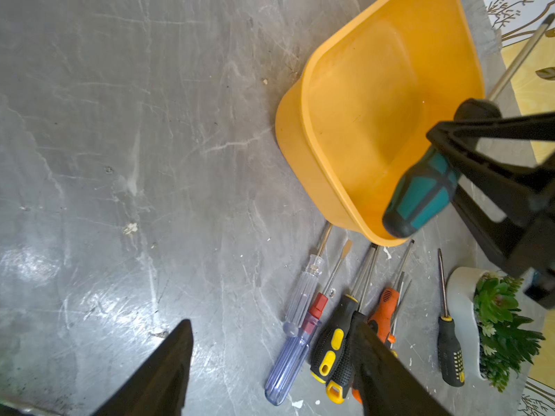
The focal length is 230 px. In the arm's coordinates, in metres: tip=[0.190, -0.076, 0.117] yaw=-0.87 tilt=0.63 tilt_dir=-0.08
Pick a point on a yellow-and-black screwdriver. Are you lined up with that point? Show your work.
Yellow-and-black screwdriver: pixel (450, 358)
Going straight down, the gripper lands at: (207, 261)
Error right in the picture ≈ 0.349 m
Error up in the picture ≈ -0.179 m
Picture right, in the arm's axes = (cos(yaw), sin(yaw)) = (cos(-0.87), sin(-0.87)) = (0.645, -0.764)
Picture up, in the arm's axes = (-sin(yaw), cos(yaw)) = (0.764, 0.645)
Move = error right × picture right + error up × picture up = 0.349 × (0.645, -0.764) + (-0.179) × (0.764, 0.645) = (0.088, -0.382) m
Target = tip + move = (0.190, -0.076) + (0.088, -0.382) = (0.278, -0.458) m
Distance to move = √(0.088² + (-0.382)²) = 0.392 m
Lined up (within 0.02 m)? 0.392 ≥ 0.02, so no
